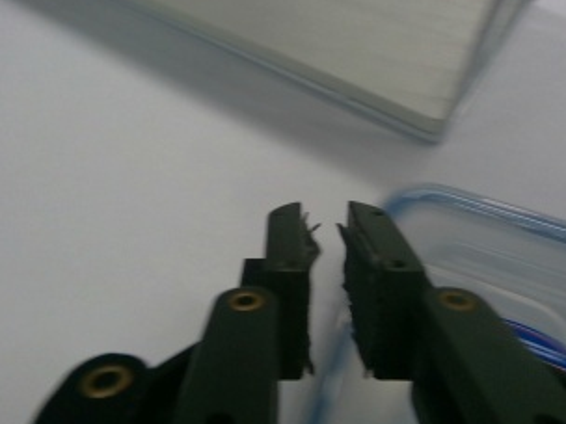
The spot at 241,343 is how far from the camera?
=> Around 6.1 cm
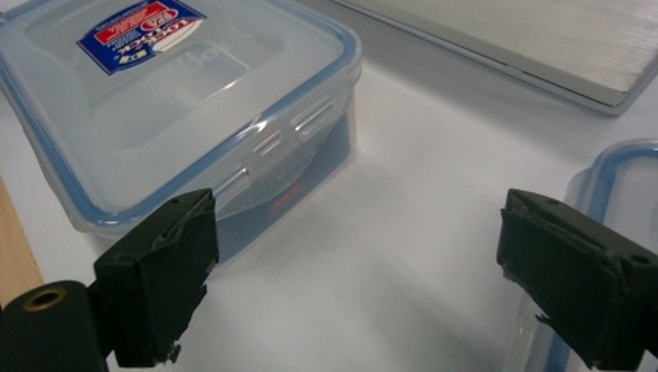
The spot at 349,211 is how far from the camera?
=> Around 17.3 cm
